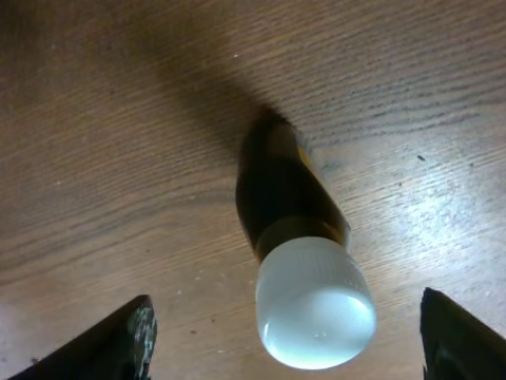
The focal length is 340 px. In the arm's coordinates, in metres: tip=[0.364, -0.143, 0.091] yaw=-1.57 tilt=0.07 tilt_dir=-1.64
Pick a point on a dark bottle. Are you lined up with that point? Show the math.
Dark bottle: at (315, 312)
Where the gripper would land: (273, 314)
Error right in the image ~ 0.009 m
Error up in the image ~ 0.012 m
Image right, in the arm's axes = (cos(yaw), sin(yaw)) = (cos(-1.57), sin(-1.57)) = (0.001, -1.000)
Image up, in the arm's axes = (-sin(yaw), cos(yaw)) = (1.000, 0.001)
Move = error right * image right + error up * image up = 0.009 * (0.001, -1.000) + 0.012 * (1.000, 0.001) = (0.012, -0.009) m
Goal = tip + move = (0.364, -0.143) + (0.012, -0.009) = (0.376, -0.152) m
Distance to move = sqrt(0.012**2 + (-0.009)**2) = 0.015 m
Lined up (within 0.02 m)? 0.015 < 0.02, so yes
